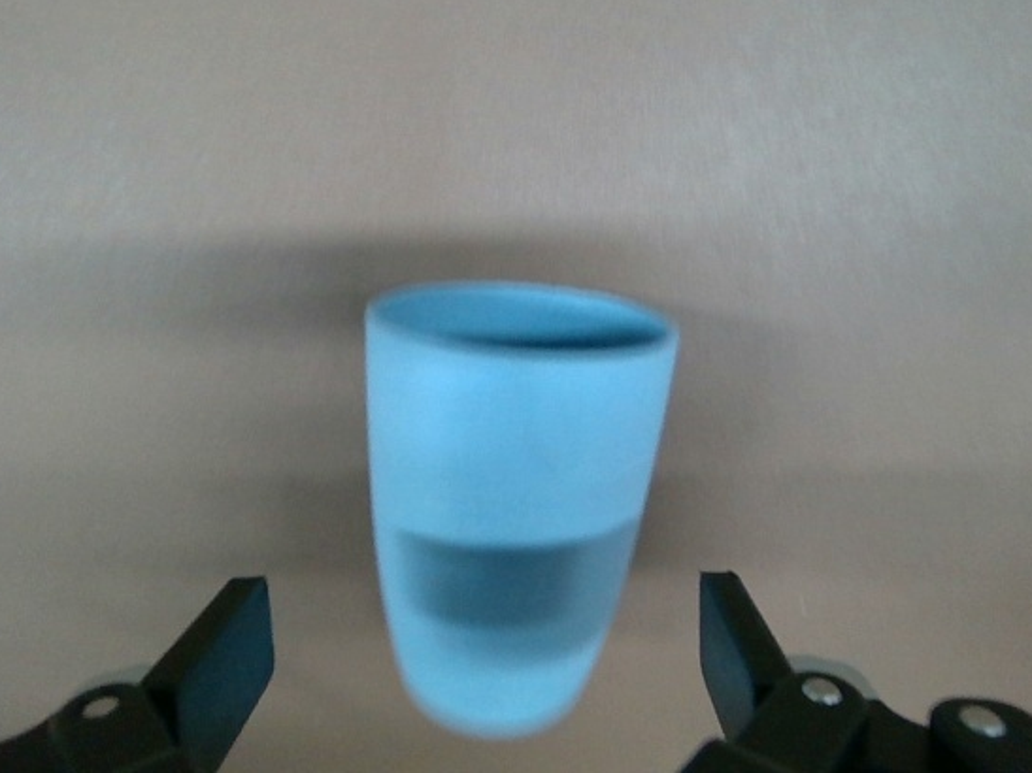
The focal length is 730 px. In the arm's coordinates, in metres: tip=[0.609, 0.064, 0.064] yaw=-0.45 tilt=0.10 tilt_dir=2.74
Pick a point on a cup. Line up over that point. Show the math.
Cup: at (521, 434)
Spot straight below the gripper: (489, 581)
Gap right in the picture ≈ 0.008 m
Gap up in the picture ≈ 0.036 m
Picture right, in the arm's axes = (cos(yaw), sin(yaw)) = (cos(-0.45), sin(-0.45)) = (0.900, -0.435)
Picture up, in the arm's axes = (-sin(yaw), cos(yaw)) = (0.435, 0.900)
Move = gap right * picture right + gap up * picture up = 0.008 * (0.900, -0.435) + 0.036 * (0.435, 0.900) = (0.023, 0.029) m
New position = tip + move = (0.609, 0.064) + (0.023, 0.029) = (0.632, 0.093) m
Distance to move = sqrt(0.023^2 + 0.029^2) = 0.037 m
Lined up to begin with (within 0.02 m)? 0.037 >= 0.02, so no
